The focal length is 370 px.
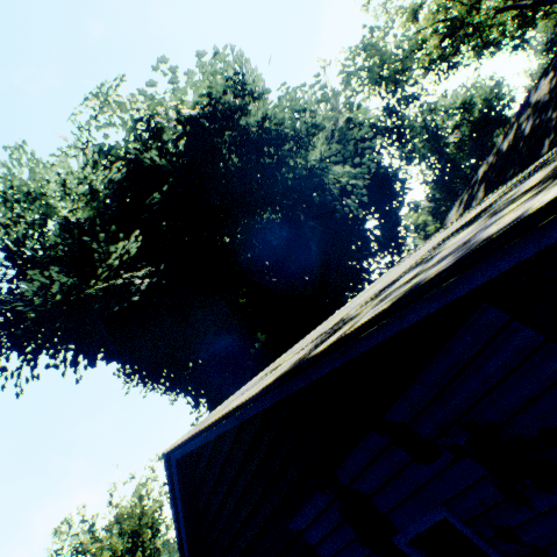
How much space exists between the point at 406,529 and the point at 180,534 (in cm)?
512

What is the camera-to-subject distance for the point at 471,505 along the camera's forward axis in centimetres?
365

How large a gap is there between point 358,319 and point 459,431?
4.44 feet

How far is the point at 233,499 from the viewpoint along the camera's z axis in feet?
21.3

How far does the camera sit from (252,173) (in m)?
17.6

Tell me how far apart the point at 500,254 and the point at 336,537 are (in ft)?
15.2

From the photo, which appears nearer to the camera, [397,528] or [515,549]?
[515,549]

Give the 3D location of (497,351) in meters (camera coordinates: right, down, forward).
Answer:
(1.70, 0.58, 3.06)

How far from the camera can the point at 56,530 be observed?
106ft

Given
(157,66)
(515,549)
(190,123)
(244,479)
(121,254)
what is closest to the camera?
(515,549)

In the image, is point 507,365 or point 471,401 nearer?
point 507,365

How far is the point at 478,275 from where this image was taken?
2.46 m

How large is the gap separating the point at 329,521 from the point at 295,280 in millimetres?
19474

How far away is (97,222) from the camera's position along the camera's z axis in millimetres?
14729

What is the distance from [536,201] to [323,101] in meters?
16.7

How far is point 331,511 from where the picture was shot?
16.2 ft

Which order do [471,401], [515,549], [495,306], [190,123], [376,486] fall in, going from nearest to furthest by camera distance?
[495,306], [471,401], [515,549], [376,486], [190,123]

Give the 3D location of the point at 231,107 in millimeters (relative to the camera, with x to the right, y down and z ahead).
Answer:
(-2130, -7526, 16655)

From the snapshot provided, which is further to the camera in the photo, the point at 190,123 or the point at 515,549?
the point at 190,123

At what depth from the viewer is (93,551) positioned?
117ft

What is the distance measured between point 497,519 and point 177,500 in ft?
18.0

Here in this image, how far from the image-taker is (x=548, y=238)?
2.20 metres

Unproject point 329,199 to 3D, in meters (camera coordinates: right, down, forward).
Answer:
(2.34, -3.72, 18.10)
